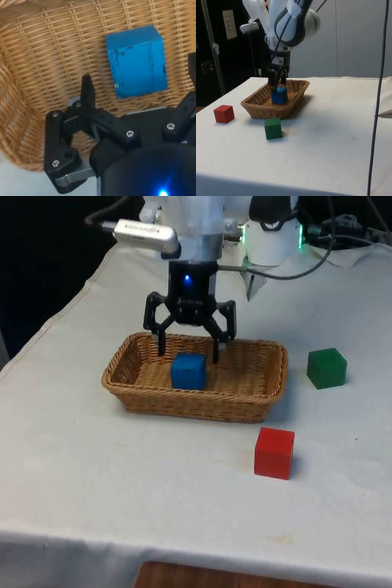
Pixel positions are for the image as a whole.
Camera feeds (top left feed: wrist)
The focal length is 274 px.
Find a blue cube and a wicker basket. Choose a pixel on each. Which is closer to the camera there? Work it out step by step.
Blue cube: pixel (137, 62), depth: about 24.9 cm
Wicker basket: pixel (24, 67), depth: about 30.5 cm
Comparison: 24.9 < 30.5
Closer to the camera: blue cube
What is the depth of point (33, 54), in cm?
29.6
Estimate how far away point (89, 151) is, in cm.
30.5
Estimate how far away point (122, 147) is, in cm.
13.9
